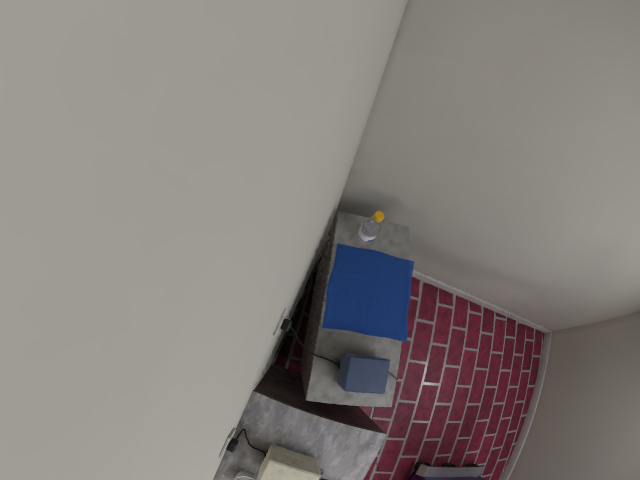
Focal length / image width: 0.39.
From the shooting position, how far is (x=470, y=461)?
123.5cm

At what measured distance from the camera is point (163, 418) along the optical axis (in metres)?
0.10

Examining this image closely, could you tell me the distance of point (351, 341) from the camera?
81.9 cm

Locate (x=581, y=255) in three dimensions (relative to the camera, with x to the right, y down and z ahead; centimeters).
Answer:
(132.9, 7.9, 75.5)

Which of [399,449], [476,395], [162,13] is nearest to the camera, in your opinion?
[162,13]

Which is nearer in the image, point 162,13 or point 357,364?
point 162,13

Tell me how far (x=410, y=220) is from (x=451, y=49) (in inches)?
34.47

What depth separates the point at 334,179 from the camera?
1.769 feet

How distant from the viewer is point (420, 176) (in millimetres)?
925

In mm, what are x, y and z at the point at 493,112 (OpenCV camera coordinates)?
(514, -377, 541)

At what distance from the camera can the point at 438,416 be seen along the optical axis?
1.41 metres

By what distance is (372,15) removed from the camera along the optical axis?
0.577ft

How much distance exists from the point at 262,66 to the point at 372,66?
14.41 inches

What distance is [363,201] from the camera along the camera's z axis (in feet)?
4.08

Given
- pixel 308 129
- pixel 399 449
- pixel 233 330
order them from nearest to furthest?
pixel 308 129
pixel 233 330
pixel 399 449

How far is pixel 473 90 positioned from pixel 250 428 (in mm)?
1268

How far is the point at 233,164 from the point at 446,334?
79.26 inches

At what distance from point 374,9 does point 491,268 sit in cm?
152.6

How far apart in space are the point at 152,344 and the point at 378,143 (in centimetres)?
93.5

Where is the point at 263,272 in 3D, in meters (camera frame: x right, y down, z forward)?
(-0.053, 0.031, 0.228)

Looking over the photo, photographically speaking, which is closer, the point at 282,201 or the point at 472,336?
the point at 282,201

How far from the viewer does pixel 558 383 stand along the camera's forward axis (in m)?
1.24

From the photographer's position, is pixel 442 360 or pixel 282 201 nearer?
pixel 282 201
